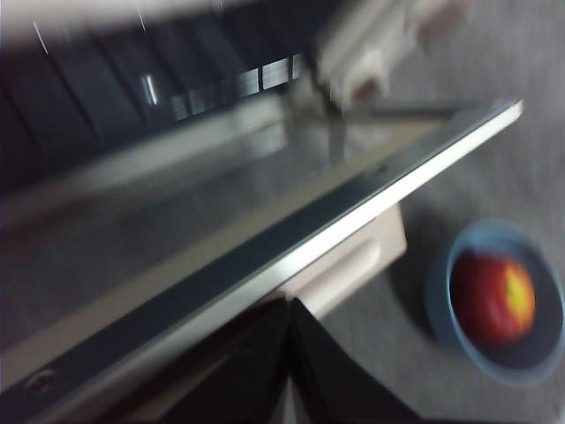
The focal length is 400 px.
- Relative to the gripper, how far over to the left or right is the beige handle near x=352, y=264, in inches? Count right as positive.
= 0.9
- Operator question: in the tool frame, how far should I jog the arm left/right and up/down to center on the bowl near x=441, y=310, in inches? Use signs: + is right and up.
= [4.7, -4.4]
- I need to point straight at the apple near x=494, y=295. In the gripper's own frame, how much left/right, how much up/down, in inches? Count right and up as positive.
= [6.0, -3.7]
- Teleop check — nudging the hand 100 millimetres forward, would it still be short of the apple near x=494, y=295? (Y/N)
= Y
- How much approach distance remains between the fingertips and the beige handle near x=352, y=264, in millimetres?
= 28
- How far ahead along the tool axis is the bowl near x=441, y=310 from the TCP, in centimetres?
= 16.4
